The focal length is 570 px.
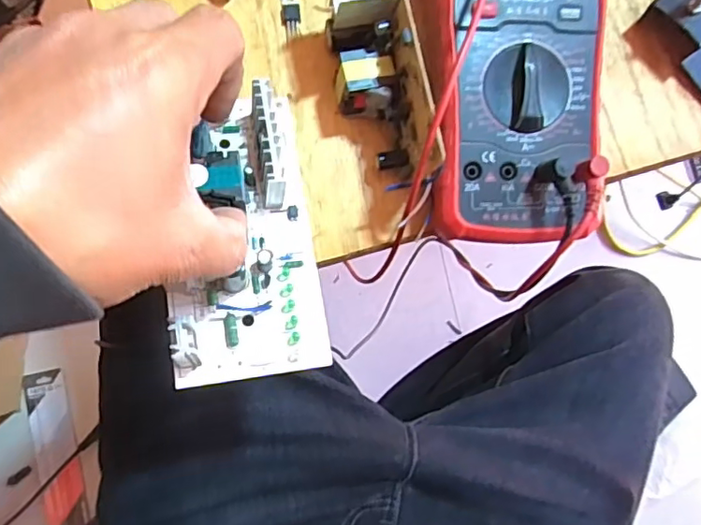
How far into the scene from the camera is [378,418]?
0.426 m

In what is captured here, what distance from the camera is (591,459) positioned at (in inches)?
18.29

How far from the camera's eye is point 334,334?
0.861m

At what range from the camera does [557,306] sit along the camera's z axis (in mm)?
541

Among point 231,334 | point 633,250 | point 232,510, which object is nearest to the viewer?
point 231,334

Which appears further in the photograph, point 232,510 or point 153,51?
point 232,510

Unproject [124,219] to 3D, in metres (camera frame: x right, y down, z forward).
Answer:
(-0.069, -0.013, 0.174)

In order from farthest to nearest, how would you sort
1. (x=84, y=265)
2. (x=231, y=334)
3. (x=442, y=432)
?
(x=442, y=432), (x=231, y=334), (x=84, y=265)

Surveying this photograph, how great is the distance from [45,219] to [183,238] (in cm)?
4.6

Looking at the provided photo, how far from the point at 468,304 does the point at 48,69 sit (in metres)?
0.781

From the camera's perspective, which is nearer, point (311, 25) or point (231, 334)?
point (231, 334)

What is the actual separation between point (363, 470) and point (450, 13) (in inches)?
11.95

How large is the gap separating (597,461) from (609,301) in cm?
14.7

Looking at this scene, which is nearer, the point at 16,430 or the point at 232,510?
the point at 232,510

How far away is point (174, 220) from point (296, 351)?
0.332ft

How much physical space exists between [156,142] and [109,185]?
21 mm

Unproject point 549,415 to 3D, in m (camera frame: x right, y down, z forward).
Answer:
(0.168, 0.131, 0.484)

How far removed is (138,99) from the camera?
0.564 feet

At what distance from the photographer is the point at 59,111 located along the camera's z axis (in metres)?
0.162

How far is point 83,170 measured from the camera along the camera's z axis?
0.163 meters

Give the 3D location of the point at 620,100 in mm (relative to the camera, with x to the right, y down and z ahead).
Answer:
(162, -96, 350)

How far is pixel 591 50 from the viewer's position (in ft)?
0.977

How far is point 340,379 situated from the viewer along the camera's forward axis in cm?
43.2
